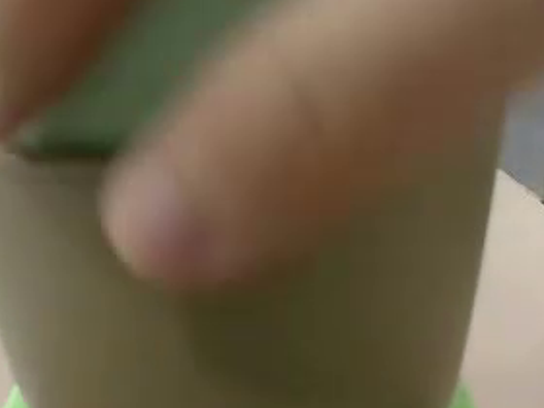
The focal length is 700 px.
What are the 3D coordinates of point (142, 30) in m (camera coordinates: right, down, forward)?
(-0.012, -0.016, 0.064)

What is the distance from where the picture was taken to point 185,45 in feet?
0.21

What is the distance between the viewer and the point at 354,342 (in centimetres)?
8.0

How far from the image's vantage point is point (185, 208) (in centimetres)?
5.8

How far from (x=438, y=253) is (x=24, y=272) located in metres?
0.05

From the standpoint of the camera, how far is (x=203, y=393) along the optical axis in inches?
3.17

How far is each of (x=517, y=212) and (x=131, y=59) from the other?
66.5cm

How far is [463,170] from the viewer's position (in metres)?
0.07

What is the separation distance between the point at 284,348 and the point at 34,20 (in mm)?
44

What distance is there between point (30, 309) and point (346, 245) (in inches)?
1.51

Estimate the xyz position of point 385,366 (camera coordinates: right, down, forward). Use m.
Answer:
(0.014, 0.020, 0.084)

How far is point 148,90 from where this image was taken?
6.7 cm

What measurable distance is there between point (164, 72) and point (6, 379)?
48.4 cm

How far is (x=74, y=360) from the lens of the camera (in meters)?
0.08

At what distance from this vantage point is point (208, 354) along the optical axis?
0.254 feet

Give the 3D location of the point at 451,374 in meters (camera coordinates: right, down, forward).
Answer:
(0.026, 0.024, 0.096)

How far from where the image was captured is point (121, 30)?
63 millimetres
